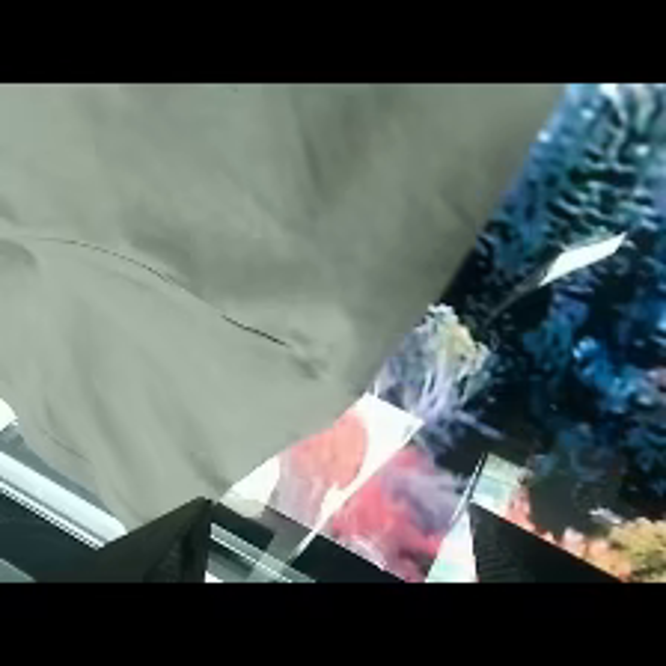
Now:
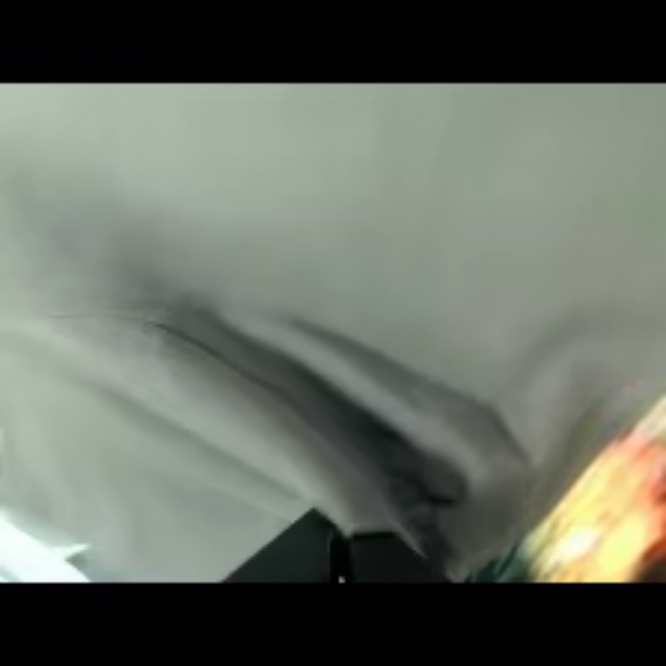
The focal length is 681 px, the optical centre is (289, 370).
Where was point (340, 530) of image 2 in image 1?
on the gripper
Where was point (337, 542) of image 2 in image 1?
on the gripper
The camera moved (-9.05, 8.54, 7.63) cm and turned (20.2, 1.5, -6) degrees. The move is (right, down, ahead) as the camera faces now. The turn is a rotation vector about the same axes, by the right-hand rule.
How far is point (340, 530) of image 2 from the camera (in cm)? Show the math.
In image 1: it moves with the camera, so can't triangulate
Depth ≈ 13.7 cm
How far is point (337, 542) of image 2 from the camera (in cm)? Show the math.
In image 1: it moves with the camera, so can't triangulate
Depth ≈ 13.6 cm
